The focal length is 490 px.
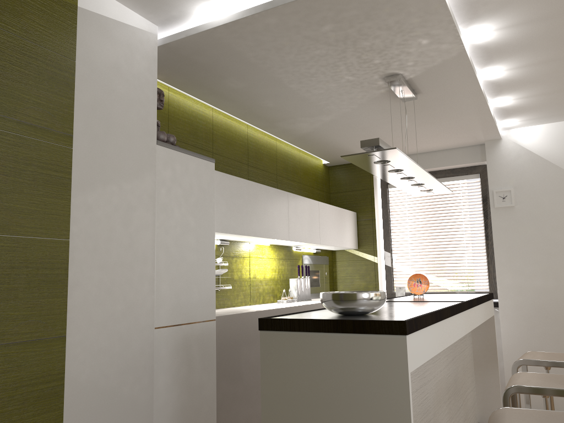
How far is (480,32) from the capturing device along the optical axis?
9.69ft

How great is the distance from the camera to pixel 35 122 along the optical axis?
206 cm

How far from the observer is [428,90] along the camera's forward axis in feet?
11.9

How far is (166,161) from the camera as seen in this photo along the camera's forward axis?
276 cm

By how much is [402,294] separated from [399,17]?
11.5 ft

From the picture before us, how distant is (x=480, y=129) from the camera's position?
465 centimetres

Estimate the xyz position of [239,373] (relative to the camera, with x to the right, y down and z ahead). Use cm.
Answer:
(-28, 106, 320)

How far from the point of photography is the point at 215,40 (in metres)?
2.80

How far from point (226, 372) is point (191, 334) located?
44cm

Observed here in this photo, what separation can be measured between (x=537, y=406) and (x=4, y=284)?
15.3 ft

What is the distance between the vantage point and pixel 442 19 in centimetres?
263

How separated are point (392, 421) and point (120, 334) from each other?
1.32 metres

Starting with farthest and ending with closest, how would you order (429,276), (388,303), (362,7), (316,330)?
(429,276)
(388,303)
(362,7)
(316,330)

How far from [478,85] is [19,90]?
298 cm

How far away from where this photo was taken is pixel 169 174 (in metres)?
2.78

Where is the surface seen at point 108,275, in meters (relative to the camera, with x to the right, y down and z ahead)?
(-0.83, 0.31, 2.33)

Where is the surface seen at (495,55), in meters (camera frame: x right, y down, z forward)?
(1.44, -1.05, 3.28)

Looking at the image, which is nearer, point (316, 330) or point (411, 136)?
point (316, 330)

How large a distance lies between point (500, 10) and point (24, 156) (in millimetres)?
2543

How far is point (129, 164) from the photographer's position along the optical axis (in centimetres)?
251

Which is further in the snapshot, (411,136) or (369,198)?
(369,198)

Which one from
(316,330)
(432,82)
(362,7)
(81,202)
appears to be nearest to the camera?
(316,330)

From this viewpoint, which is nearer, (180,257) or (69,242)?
(69,242)
